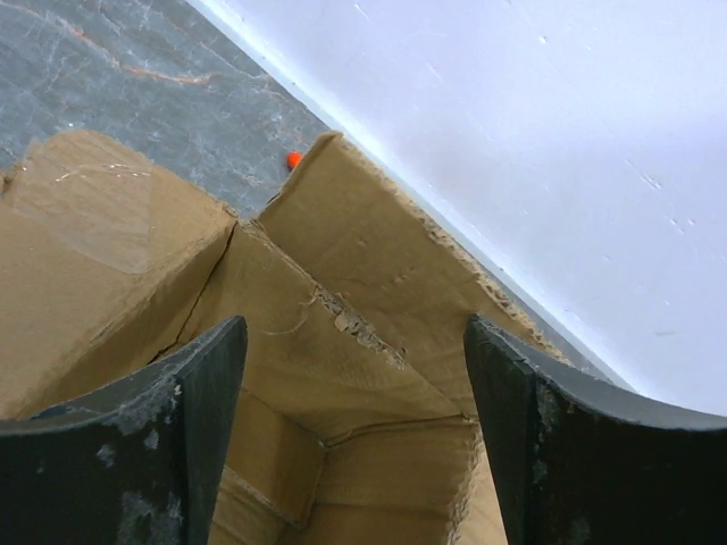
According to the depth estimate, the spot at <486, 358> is 12.6cm from the camera.
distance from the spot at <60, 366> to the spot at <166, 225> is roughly 6.0cm
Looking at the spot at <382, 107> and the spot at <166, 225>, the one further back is the spot at <382, 107>.
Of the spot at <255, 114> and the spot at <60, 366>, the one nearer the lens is the spot at <60, 366>.
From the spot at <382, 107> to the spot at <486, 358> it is 39.5cm.
